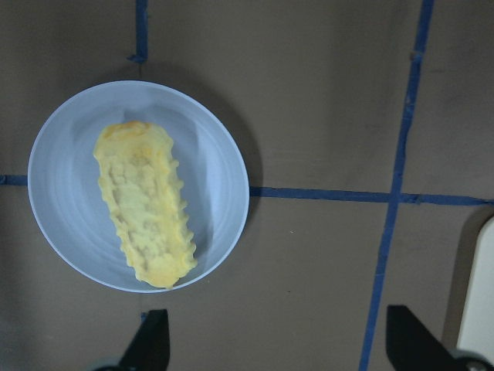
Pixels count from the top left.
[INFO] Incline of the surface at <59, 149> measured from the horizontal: 38°
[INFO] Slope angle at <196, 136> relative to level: 7°
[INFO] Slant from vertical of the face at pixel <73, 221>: 61°
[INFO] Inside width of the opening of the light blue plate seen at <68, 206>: 18.6 cm
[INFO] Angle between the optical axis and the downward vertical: 16°
